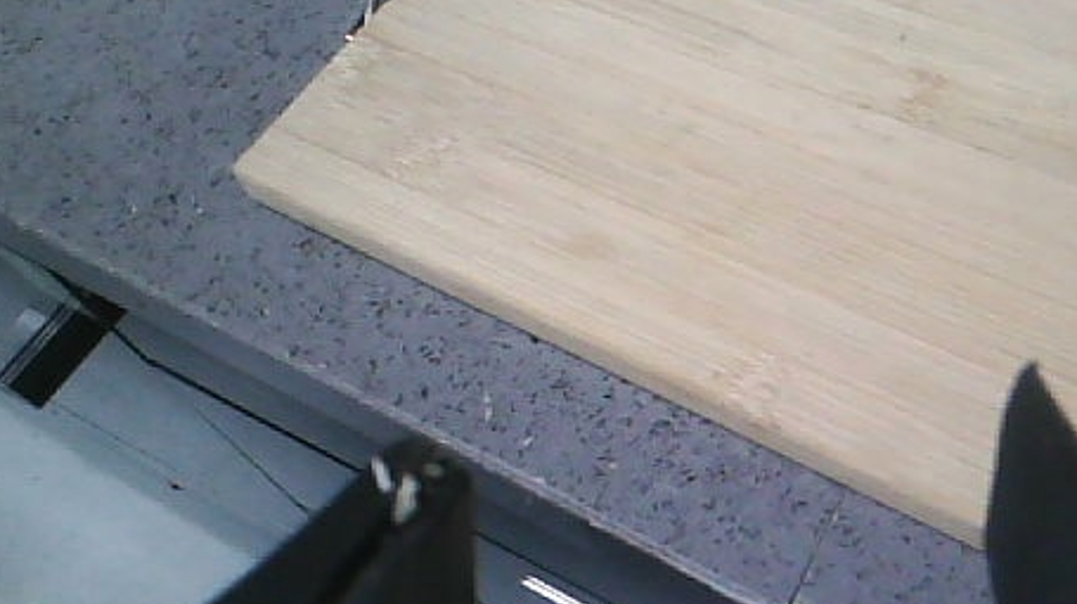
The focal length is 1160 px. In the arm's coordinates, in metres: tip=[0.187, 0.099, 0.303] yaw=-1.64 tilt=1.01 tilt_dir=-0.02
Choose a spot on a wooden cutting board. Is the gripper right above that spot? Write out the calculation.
Wooden cutting board: pixel (834, 117)
Spot straight below the gripper: below the picture
Error right in the picture ≈ 0.025 m
Error up in the picture ≈ 0.196 m
Picture right, in the arm's axes = (cos(yaw), sin(yaw)) = (cos(-1.64), sin(-1.64)) = (-0.069, -0.998)
Picture up, in the arm's axes = (-sin(yaw), cos(yaw)) = (0.998, -0.069)
Move = error right × picture right + error up × picture up = 0.025 × (-0.069, -0.998) + 0.196 × (0.998, -0.069) = (0.194, -0.038) m
New position = tip + move = (0.187, 0.099) + (0.194, -0.038) = (0.381, 0.061) m
Distance to move = √(0.194² + (-0.038)²) = 0.198 m
Lined up (within 0.02 m)? 0.198 ≥ 0.02, so no
